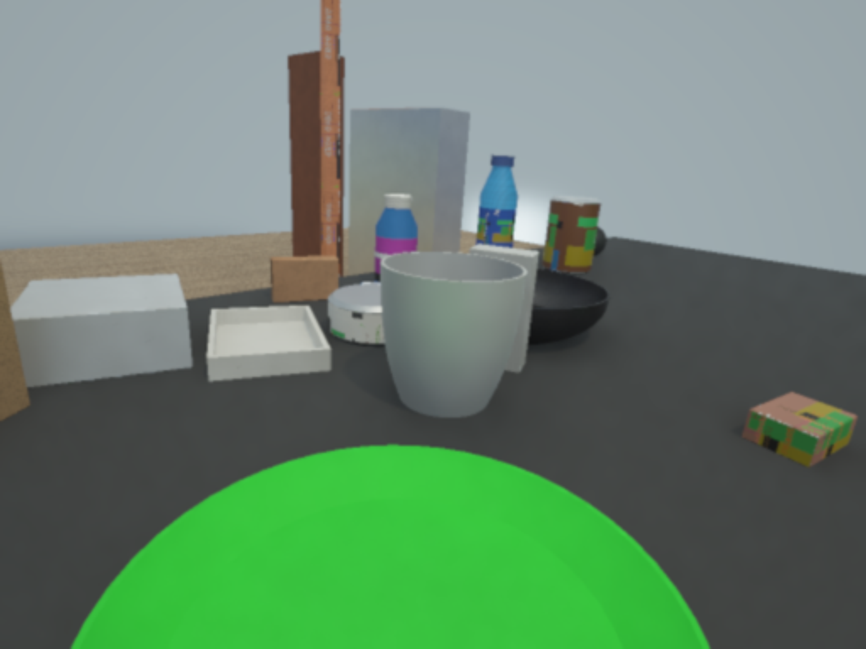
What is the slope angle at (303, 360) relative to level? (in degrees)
89
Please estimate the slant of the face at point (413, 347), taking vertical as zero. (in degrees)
8
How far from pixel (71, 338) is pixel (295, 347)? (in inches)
5.7
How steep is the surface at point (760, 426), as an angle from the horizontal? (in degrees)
90
